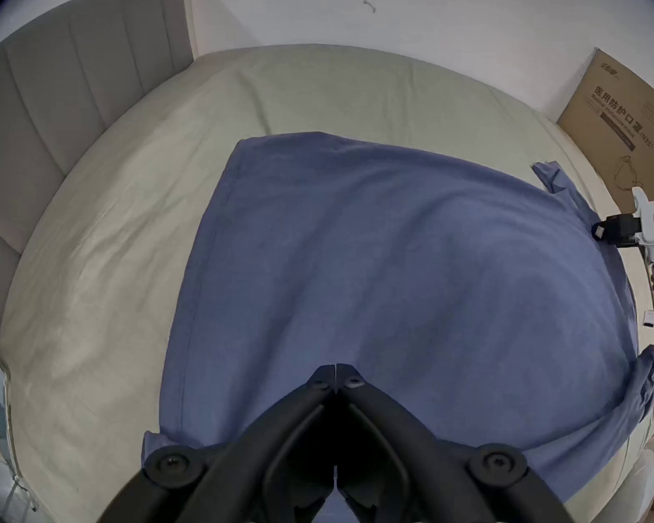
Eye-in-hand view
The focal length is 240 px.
Query: Distance from point (502, 112) to point (125, 311)? In millimetres, please. A rough figure will do. Tell me briefly.
Result: Best guess: 796 millimeters.
Query: Depth of point (502, 112) from the viewer? In millimetres, please. A rough figure will do. Tell me briefly.
Result: About 422 millimeters from the camera.
Query: At what distance from the camera does point (125, 311) appear? In millimetres, please. A rough figure will do. Tell me briefly.
Result: Maybe 145 millimeters.
Query: Depth of point (340, 327) from the viewer? In millimetres, please. A rough figure will do. Answer in a sentence.
Result: I'd say 150 millimeters.
Query: Say the depth of point (187, 429). In millimetres, please. A rough figure will do. Tell me briefly.
Result: Estimated at 108 millimeters.
Query: For point (313, 354) and point (319, 198), which is farther from the camera? Tell me briefly.
Result: Point (319, 198), by depth.
Query: depth from camera for point (364, 388)
In millimetres, please. A rough figure will do. Tell me briefly.
Result: 81 millimeters from the camera.
Query: What is the direct line distance between point (313, 354) and point (340, 327)? In millimetres, please. A rough figure will do. Tell me briefly.
Result: Best guess: 25 millimeters.
